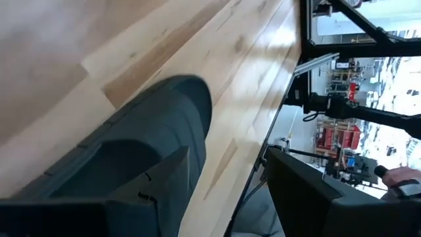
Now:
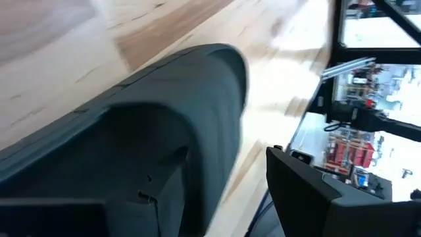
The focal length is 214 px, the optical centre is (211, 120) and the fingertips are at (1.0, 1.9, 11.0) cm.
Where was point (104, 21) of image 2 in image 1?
[93, 78]
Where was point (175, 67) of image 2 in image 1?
[149, 104]
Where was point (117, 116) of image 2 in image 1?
[109, 149]
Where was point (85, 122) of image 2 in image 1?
[87, 156]
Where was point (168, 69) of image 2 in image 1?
[143, 107]
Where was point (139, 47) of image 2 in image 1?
[120, 89]
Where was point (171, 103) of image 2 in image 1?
[145, 139]
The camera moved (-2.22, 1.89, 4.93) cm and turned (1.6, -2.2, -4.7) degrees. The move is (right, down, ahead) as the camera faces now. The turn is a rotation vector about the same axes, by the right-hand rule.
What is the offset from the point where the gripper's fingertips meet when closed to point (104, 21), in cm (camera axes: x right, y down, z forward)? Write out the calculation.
Same point in image 1: (93, 78)
Lens distortion: small
Corrected for the turn = (93, 78) rotated by (-1.6, 2.2, 4.7) degrees = (108, 76)
Shift in y = 76 - 21 = 55 px
Pixels from centre = 76 - 120 = -44 px
Depth = (focal length · move down - pixels from centre · move ahead) / shift = (214 · 1.89 - (-44) · 4.93) / 55 = (404.46 - (-216.92)) / 55 = 621.38 / 55 = 11.3 cm
Right of the camera = (x - centre x) · depth / focal length = (104 - 211) · 11.3 / 214 = -5.7 cm
Down from the camera = (y - centre y) · depth / focal length = (21 - 120) · 11.3 / 214 = -5.2 cm
From the fingertips = (right, down, depth) - fingertips = (-5.7, -5.2, 11.3) - (1.0, 1.9, 11.0) = (-6.7, -7.1, 0.3) cm
Between the fingers? no
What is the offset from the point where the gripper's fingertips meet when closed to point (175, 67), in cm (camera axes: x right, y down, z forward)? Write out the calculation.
Same point in image 1: (149, 104)
Lens distortion: small
Corrected for the turn = (149, 104) rotated by (-1.6, 2.2, 4.7) degrees = (159, 105)
Shift in y = 105 - 67 = 38 px
Pixels from centre = 105 - 120 = -15 px
Depth = (focal length · move down - pixels from centre · move ahead) / shift = (214 · 1.89 - (-15) · 4.93) / 38 = (404.46 - (-73.95)) / 38 = 478.41 / 38 = 12.6 cm
Right of the camera = (x - centre x) · depth / focal length = (175 - 211) · 12.6 / 214 = -2.1 cm
Down from the camera = (y - centre y) · depth / focal length = (67 - 120) · 12.6 / 214 = -3.1 cm
From the fingertips = (right, down, depth) - fingertips = (-2.1, -3.1, 12.6) - (1.0, 1.9, 11.0) = (-3.1, -5.0, 1.6) cm
Between the fingers? no
